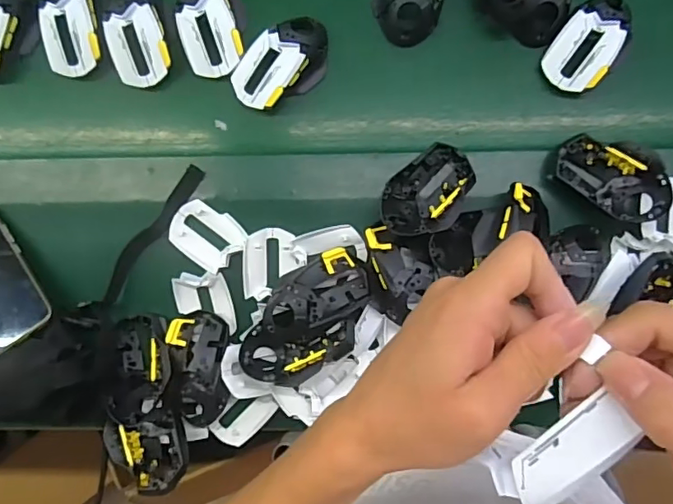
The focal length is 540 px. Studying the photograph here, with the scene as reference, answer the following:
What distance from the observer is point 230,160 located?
599 millimetres

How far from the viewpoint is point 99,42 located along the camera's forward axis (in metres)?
0.578

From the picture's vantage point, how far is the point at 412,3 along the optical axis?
56.6 centimetres

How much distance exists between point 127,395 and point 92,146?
276mm

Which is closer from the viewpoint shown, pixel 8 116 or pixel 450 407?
pixel 450 407

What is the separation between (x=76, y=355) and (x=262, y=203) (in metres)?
0.246

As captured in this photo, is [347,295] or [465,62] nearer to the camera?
[347,295]

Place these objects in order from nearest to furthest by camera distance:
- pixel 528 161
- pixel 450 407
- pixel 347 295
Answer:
1. pixel 450 407
2. pixel 347 295
3. pixel 528 161

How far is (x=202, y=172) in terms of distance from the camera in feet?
1.913

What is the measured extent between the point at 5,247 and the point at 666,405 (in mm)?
608

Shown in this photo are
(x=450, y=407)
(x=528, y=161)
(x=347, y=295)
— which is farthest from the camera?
(x=528, y=161)

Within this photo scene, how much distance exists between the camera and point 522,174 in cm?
58.1

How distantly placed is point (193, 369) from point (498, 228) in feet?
1.113

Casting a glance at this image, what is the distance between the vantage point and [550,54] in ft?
1.882

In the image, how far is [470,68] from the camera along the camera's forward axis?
596mm

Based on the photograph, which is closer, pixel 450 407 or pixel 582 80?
pixel 450 407

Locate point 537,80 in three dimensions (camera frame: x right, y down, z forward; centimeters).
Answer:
(22.0, -18.8, 59.0)

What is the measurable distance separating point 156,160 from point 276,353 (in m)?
0.248

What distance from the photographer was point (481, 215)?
1.806 ft

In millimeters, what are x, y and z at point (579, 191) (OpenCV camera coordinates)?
(254, -64, 564)

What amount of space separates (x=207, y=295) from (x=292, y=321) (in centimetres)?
11.6

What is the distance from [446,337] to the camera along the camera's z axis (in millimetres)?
220

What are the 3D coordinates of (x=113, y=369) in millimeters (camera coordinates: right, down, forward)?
(-234, 123, 562)
